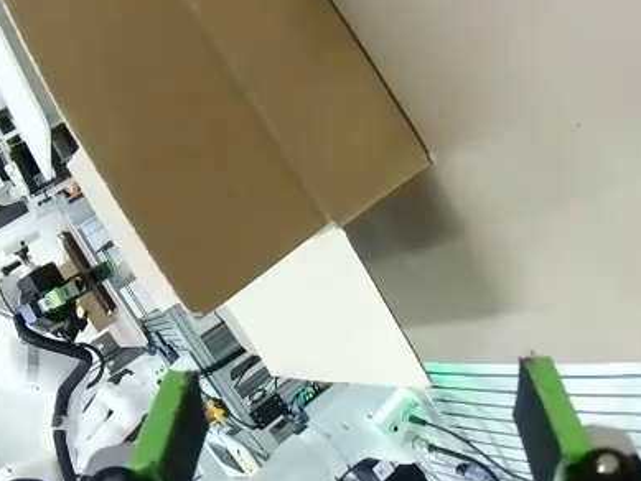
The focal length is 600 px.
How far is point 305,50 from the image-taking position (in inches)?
15.87

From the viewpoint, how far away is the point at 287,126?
0.387m

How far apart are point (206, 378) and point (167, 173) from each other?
2.087m

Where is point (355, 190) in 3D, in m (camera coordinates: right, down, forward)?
(0.023, -0.034, 0.400)

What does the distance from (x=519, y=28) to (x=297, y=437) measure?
2.545 ft

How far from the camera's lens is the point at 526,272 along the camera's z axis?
16.64 inches

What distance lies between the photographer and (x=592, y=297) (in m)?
0.383

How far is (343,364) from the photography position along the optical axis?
0.504m

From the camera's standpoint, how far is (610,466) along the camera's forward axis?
0.093 meters

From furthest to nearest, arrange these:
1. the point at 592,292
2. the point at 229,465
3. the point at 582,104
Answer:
the point at 229,465 > the point at 592,292 > the point at 582,104

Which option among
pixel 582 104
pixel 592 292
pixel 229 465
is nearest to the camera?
pixel 582 104

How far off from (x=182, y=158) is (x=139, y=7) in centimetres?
10.6

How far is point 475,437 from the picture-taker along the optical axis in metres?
0.914

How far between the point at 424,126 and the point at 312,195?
0.103m

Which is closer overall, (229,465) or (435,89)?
(435,89)

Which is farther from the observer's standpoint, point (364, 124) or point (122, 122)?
point (364, 124)

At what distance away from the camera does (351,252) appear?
398mm

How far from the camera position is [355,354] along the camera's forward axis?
47.3 cm

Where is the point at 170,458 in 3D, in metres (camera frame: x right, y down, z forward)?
(-0.031, 0.045, 0.114)

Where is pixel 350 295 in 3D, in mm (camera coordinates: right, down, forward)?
(21, 40, 428)

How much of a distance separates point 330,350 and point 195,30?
287 mm

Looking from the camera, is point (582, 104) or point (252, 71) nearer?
point (582, 104)

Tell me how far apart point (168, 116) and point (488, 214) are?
23.4 cm
